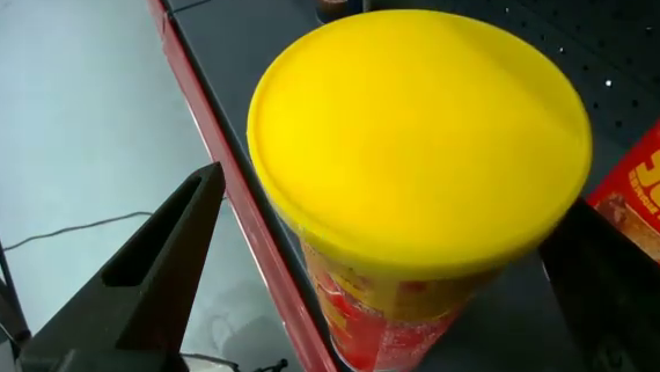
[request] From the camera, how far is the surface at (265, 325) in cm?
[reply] 114.8
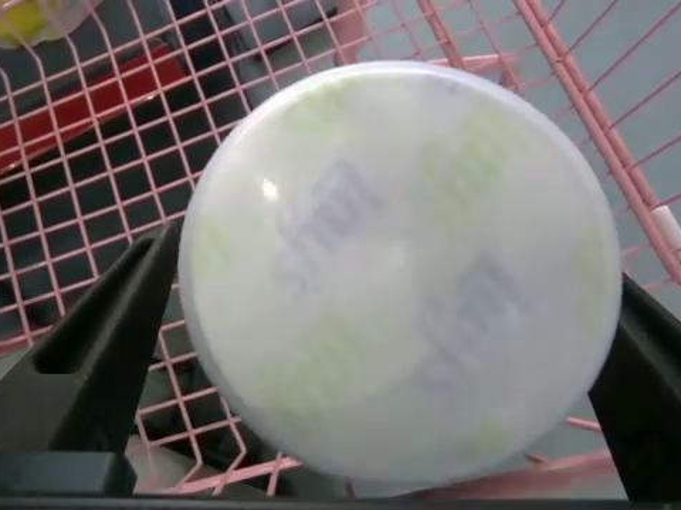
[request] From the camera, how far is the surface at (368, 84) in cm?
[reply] 7.6
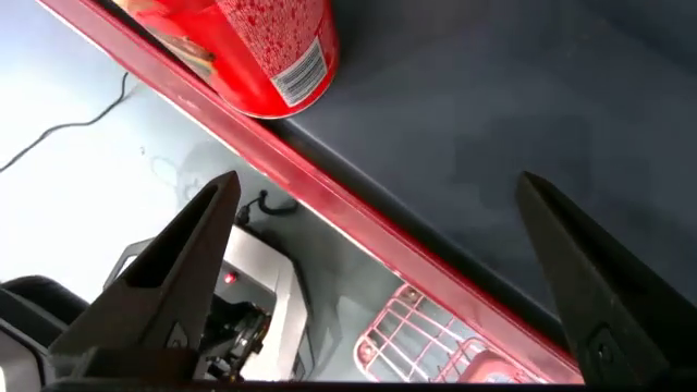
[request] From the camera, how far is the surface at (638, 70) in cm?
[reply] 17.5
